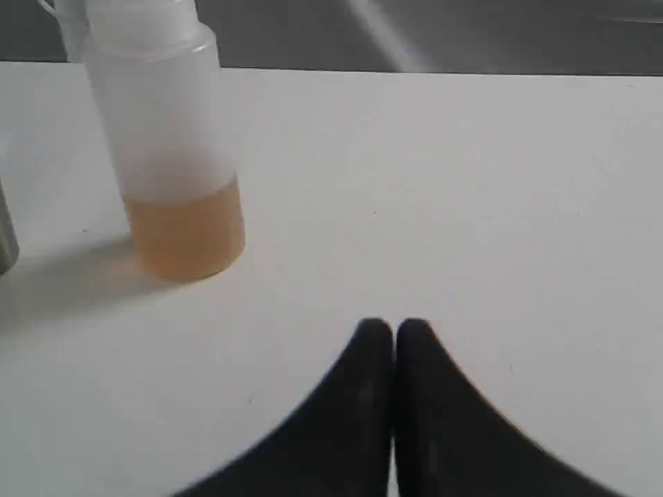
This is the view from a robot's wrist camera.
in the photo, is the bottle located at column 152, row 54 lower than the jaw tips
No.
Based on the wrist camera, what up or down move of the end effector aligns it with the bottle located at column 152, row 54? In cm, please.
Nudge it 3.8 centimeters up.
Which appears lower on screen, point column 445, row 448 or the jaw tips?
In the picture, point column 445, row 448 appears lower than the jaw tips.
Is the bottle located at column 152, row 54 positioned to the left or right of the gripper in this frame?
Should be left.
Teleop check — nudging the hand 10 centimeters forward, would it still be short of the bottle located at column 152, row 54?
Yes.
